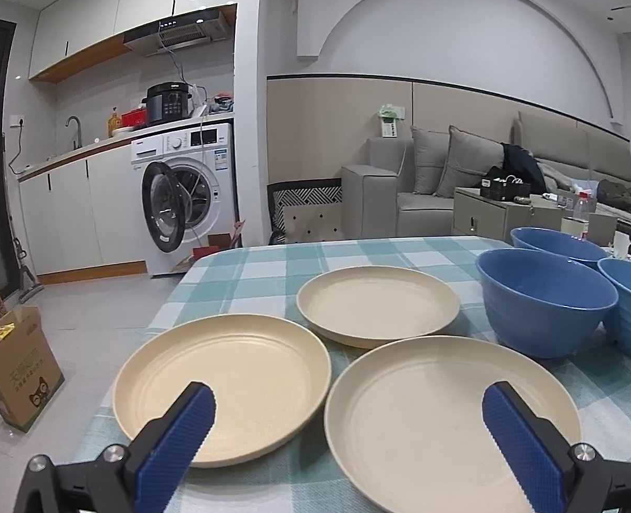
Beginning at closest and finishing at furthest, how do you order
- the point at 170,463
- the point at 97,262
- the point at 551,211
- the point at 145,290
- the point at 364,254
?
1. the point at 170,463
2. the point at 364,254
3. the point at 551,211
4. the point at 145,290
5. the point at 97,262

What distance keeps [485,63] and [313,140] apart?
5.111ft

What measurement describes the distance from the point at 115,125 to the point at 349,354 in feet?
8.07

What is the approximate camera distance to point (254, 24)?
4.670 ft

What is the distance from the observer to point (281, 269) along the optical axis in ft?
1.81

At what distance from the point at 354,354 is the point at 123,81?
271.5cm

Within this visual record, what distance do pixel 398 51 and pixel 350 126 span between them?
0.73 metres

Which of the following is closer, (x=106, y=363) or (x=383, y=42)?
(x=106, y=363)

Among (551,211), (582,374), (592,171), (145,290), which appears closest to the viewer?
(582,374)

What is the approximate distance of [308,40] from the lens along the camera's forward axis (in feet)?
6.18

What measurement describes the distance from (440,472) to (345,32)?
2.53m

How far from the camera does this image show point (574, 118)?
6.848 feet

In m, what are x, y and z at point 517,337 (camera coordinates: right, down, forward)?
(0.192, 0.074, 0.255)

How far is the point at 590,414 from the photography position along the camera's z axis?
0.580 feet

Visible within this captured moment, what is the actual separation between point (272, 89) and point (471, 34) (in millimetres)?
1645

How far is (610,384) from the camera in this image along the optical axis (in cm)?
20.2

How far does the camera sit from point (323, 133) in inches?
84.77

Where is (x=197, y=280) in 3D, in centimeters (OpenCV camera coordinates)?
(-20.3, 3.8, 52.4)

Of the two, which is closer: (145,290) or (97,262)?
(145,290)

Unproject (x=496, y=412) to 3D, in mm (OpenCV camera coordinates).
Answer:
(61, 52, 87)

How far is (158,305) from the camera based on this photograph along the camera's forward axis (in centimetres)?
146.4

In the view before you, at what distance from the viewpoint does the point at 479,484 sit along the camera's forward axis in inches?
5.81
